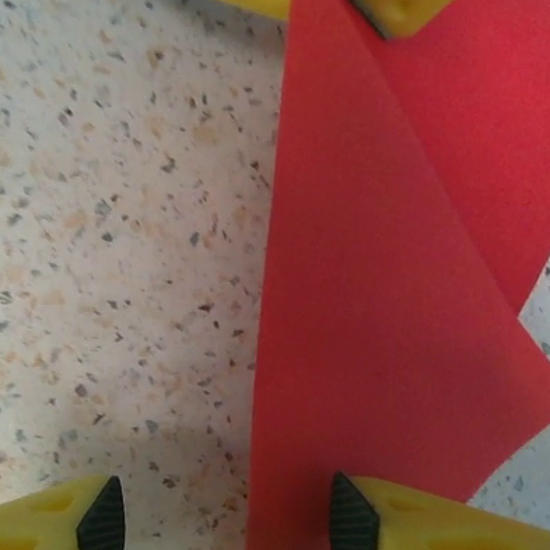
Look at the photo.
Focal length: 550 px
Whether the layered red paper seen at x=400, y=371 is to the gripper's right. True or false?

true

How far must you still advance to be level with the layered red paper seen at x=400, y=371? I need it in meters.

approx. 0.035 meters

